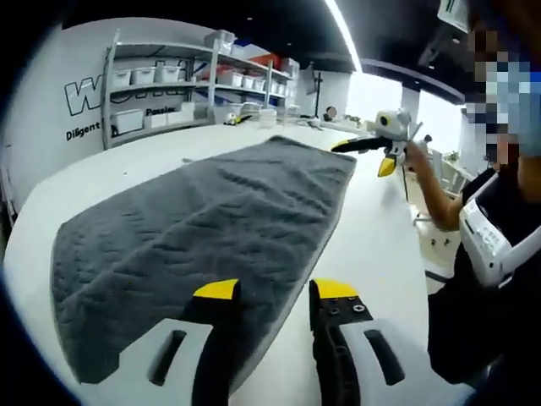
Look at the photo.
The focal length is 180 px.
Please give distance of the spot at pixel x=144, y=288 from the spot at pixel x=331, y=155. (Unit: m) 0.590 meters.
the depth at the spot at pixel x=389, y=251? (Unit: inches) 7.3 inches.
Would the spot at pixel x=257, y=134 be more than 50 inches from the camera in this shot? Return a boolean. False
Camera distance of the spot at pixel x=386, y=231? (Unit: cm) 22.4 centimeters.
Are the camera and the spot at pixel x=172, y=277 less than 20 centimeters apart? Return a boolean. True
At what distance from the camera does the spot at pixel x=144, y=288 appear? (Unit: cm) 11.1 centimeters.
